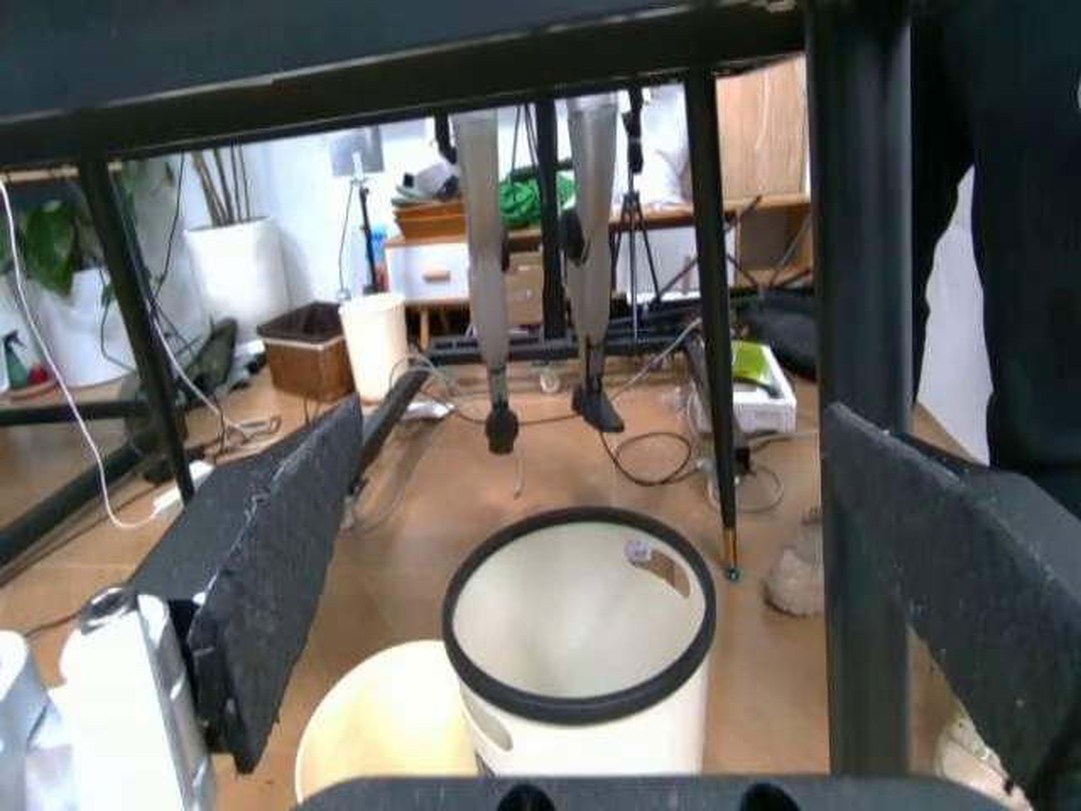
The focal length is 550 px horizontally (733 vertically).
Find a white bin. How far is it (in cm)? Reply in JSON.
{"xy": [580, 615], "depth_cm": 58.5}
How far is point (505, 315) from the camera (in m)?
1.252
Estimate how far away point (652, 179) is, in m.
2.462
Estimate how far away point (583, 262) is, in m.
1.265
